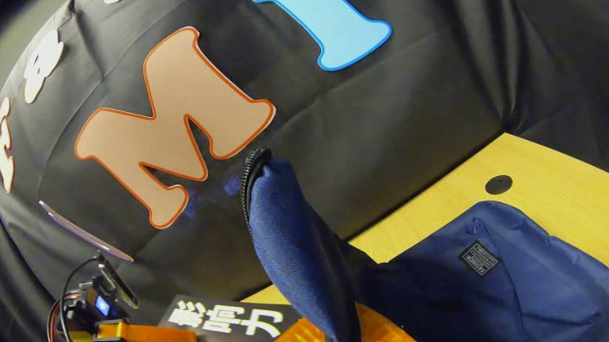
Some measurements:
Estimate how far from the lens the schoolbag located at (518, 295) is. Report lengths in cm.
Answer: 15.0
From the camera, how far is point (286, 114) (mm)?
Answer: 423
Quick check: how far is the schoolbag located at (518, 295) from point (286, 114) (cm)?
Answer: 42.2
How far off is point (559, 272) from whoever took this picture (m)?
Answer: 0.131
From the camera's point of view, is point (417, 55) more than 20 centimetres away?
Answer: Yep.
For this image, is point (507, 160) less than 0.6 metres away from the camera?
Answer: Yep.
